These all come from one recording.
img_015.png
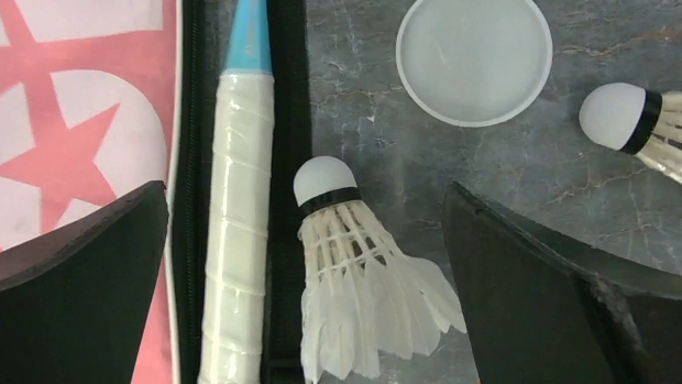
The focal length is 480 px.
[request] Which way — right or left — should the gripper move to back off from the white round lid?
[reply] left
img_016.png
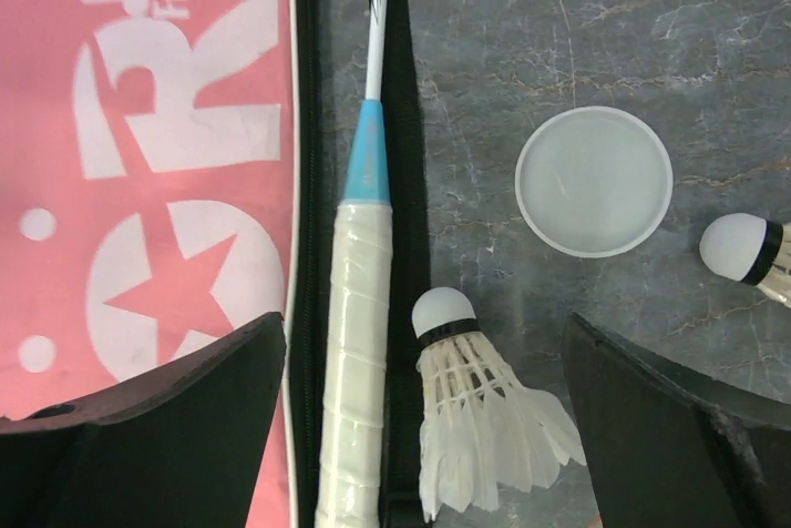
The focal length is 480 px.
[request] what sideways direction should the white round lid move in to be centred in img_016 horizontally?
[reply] left
